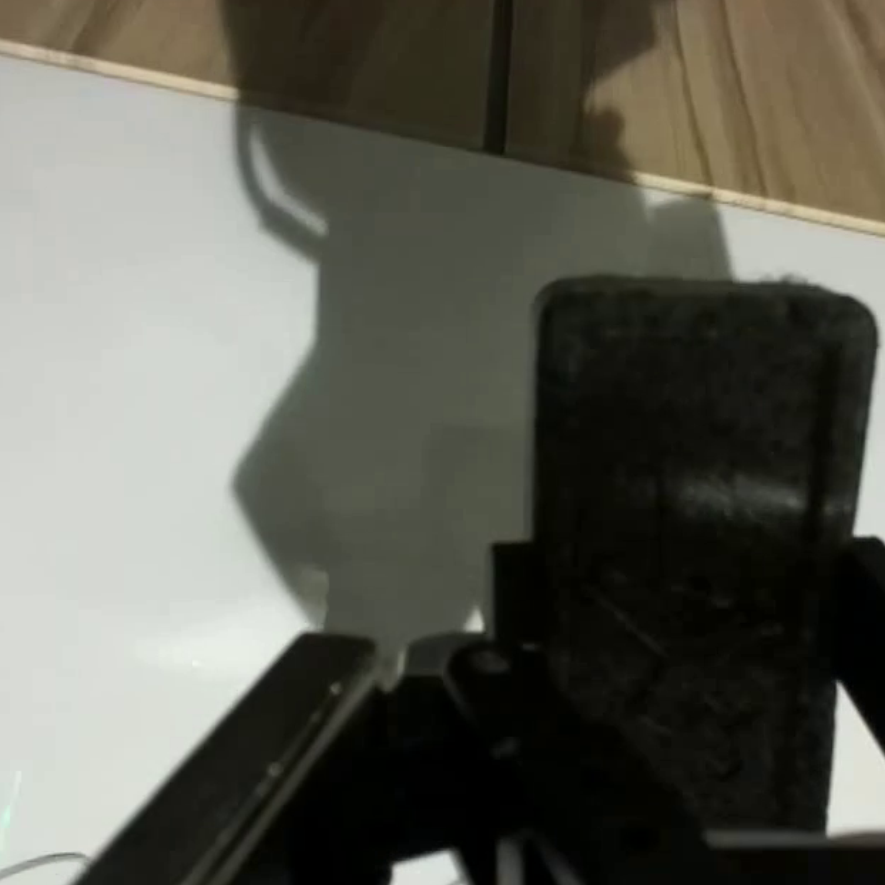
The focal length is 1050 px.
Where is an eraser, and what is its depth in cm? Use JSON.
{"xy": [703, 428], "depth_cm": 16.2}
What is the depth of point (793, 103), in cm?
54.1
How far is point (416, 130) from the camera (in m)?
0.481
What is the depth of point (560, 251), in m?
0.469
